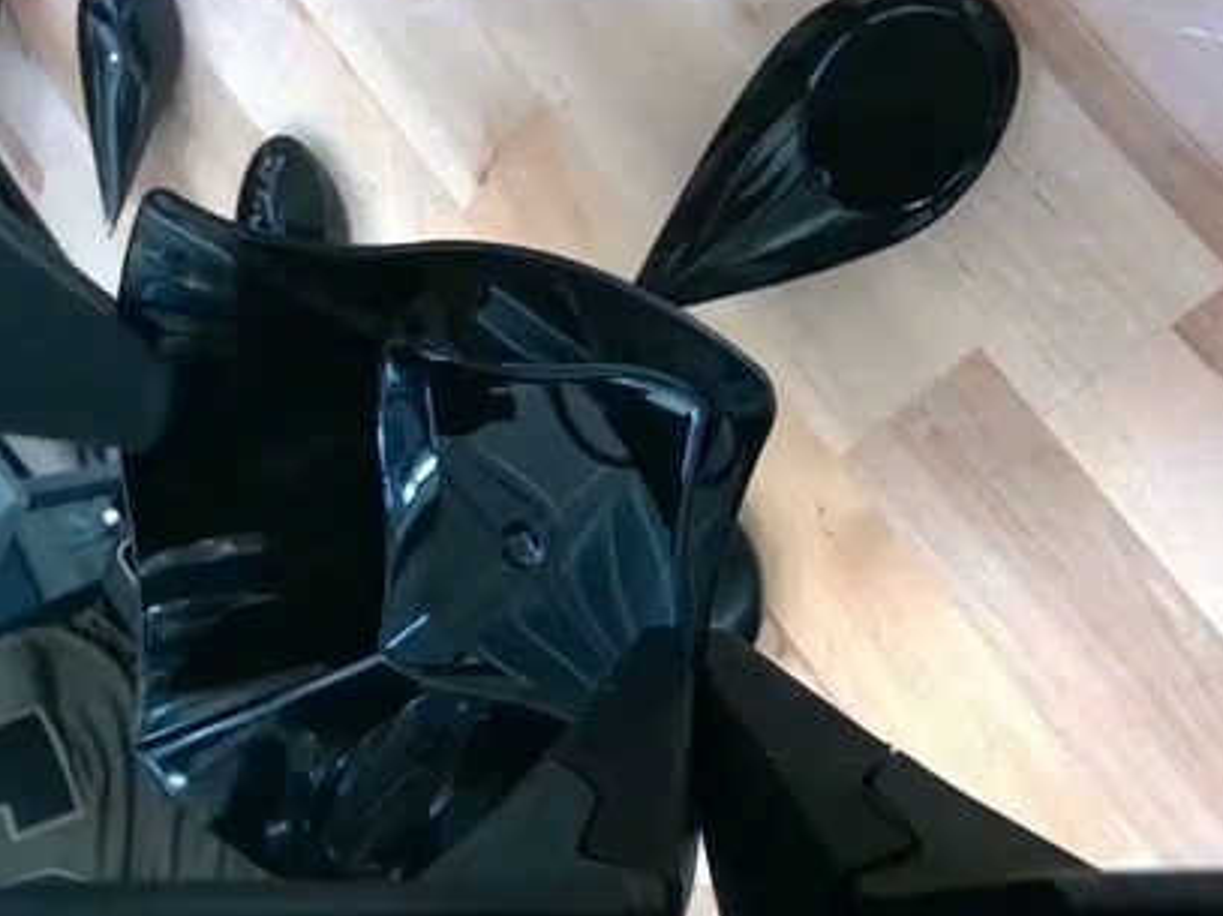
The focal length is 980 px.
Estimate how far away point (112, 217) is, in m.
0.350
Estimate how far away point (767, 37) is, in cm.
21.2
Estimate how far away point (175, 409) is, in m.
0.129
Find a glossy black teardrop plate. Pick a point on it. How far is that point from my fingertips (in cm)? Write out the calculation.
Where the fingertips would meet: pixel (713, 680), depth ≈ 10.9 cm
Glossy black teardrop plate: pixel (851, 145), depth ≈ 19.7 cm
Ahead = object depth - fingertip depth = 19.7 - 10.9 = 8.8 cm
Right of the fingertips ≈ 3.7 cm
Down from the fingertips ≈ -9.3 cm
Distance = sqrt(ahead^2 + right^2 + down^2) = sqrt(8.8^2 + 3.7^2 + (-9.3)^2) = 13.3 cm
